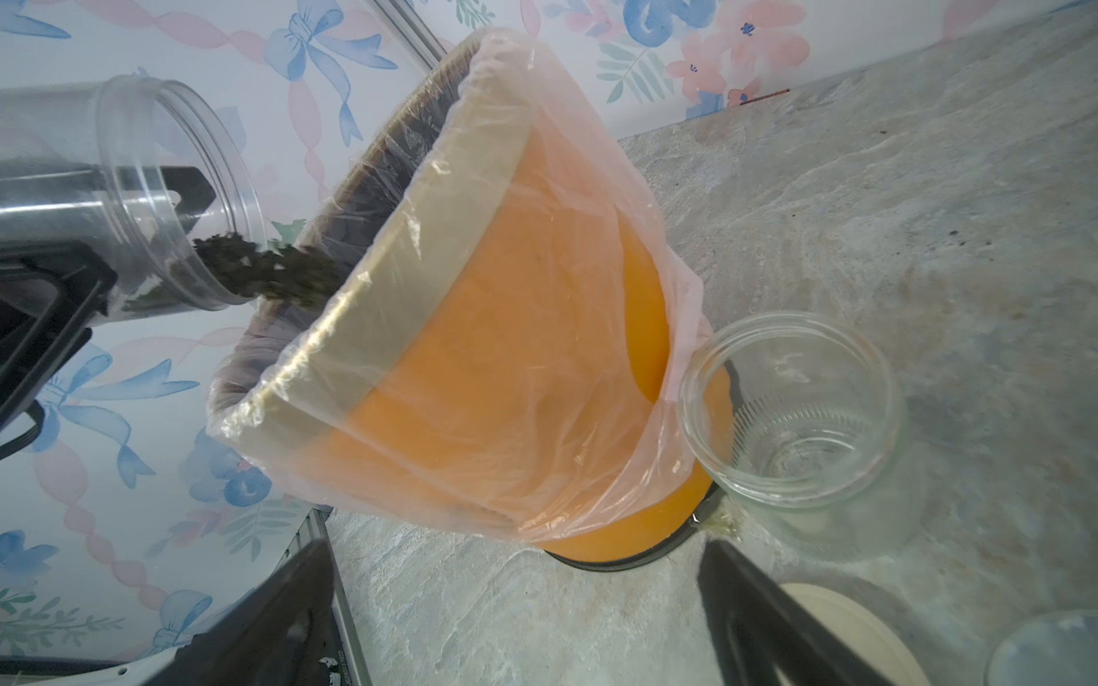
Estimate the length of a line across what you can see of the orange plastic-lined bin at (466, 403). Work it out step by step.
Physical span ≈ 19.3 cm
Opposite edges: (411, 521), (631, 164)
Span in pixels = √((631 − 411)² + (521 − 164)²) = 419 px
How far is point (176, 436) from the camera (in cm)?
55.0
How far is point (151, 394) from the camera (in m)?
0.524
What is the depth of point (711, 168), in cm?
42.3
